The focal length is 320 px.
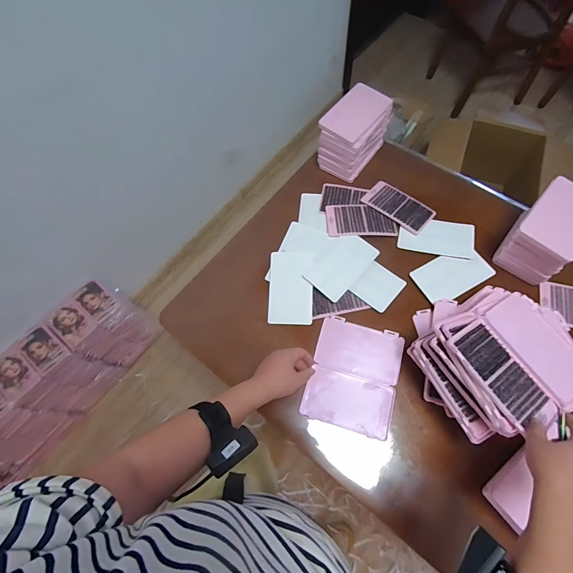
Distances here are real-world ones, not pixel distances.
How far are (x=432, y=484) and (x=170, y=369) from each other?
1.22 m

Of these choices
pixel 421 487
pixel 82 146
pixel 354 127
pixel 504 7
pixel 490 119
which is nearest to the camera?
pixel 421 487

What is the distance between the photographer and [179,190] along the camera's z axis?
1.55 m

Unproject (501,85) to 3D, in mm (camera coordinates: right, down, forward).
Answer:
(1400, -1308, 2104)

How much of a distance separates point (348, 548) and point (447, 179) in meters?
1.35

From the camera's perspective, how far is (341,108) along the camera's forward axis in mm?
824

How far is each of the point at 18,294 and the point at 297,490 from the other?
1.27 m

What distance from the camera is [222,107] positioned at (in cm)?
162.8

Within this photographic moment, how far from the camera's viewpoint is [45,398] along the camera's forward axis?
1.23 meters

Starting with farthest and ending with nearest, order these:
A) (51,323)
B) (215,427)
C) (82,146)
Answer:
(51,323), (82,146), (215,427)

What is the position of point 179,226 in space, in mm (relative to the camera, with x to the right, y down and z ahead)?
(-549, -307, 1661)

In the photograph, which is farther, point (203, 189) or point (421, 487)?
point (203, 189)

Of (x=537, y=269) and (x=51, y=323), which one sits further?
(x=51, y=323)

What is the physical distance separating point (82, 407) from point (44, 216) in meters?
0.89

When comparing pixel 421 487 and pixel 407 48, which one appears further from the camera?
pixel 407 48

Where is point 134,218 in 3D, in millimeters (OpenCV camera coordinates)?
(-659, -292, 1398)

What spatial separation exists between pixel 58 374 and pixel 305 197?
3.652 feet

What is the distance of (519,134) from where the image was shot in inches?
60.13

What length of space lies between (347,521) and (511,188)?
1.71 meters

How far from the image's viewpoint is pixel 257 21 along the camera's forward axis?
1.53 meters

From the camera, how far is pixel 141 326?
4.807 ft

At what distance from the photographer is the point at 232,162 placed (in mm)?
1750

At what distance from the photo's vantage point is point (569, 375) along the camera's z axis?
54.3 centimetres
